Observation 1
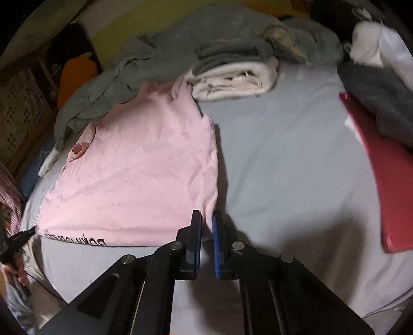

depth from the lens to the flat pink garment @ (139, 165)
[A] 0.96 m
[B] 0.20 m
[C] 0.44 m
B
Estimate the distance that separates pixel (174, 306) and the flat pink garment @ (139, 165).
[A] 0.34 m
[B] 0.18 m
B
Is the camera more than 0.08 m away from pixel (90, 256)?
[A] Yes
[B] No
A
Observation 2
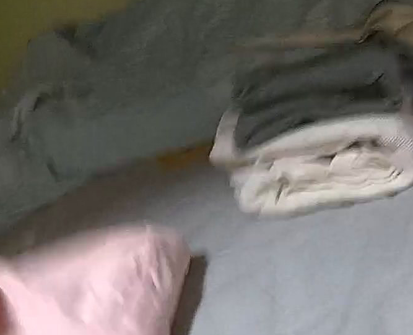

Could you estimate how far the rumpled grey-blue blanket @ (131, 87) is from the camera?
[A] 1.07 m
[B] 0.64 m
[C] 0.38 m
B
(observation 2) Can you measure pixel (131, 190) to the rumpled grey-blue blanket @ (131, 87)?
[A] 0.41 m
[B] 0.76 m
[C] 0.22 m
C
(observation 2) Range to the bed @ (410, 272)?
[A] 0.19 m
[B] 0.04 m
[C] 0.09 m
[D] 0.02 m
A
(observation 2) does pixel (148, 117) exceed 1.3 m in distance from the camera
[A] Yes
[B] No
B
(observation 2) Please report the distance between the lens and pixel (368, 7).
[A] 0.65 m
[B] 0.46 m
B
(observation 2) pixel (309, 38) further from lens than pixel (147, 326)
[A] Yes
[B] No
A
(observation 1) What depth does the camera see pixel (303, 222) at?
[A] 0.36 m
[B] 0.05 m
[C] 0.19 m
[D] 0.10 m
D
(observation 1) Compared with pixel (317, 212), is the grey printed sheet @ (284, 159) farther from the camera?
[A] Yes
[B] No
A
